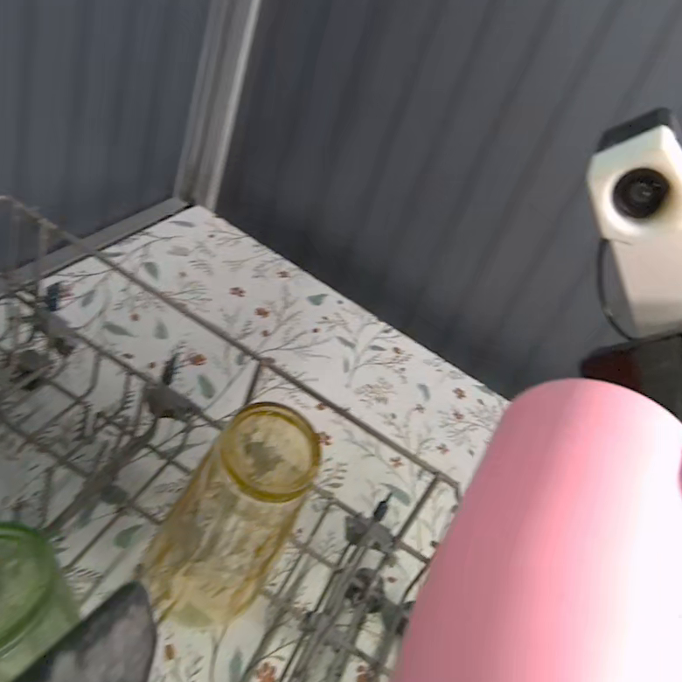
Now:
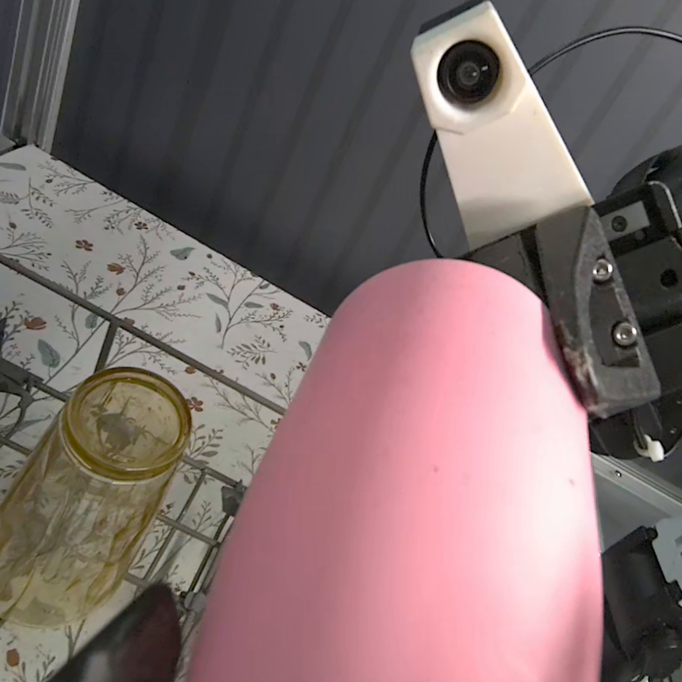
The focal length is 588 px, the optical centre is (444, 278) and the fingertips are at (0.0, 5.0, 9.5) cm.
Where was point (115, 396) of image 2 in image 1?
[260, 427]
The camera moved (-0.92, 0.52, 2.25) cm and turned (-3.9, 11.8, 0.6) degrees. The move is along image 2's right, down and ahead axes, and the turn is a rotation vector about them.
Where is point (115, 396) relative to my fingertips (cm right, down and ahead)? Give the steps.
Match in image 1: (260, 427)
Lens distortion: small
Without the rotation = (260, 427) rotated by (3.9, -11.8, -0.6) degrees = (122, 399)
Disparity in x = 122 - 115 = 7 px, too small to triangulate
Depth ≈ 30.3 cm
Right of the camera ≈ -16.9 cm
Down from the camera ≈ 5.7 cm
Offset = (right, down, depth) - fingertips = (-16.9, 5.7, 30.3) - (0.0, 5.0, 9.5) = (-16.9, 0.7, 20.8) cm
If I closed now, would that point be between the fingertips? no
